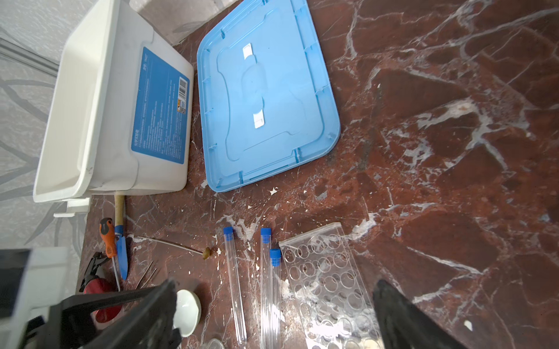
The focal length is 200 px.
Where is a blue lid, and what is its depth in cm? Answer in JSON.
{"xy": [268, 112], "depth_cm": 32.8}
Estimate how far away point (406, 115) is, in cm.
23.2
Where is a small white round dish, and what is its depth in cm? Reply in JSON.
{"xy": [187, 313], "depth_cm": 33.8}
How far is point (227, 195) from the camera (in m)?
0.354
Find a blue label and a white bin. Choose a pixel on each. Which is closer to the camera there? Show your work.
Blue label: at (164, 86), depth ~ 37.9 cm
White bin: at (117, 137), depth ~ 29.6 cm
Depths: 29.6 < 37.9
Answer: white bin
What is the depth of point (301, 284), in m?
0.262
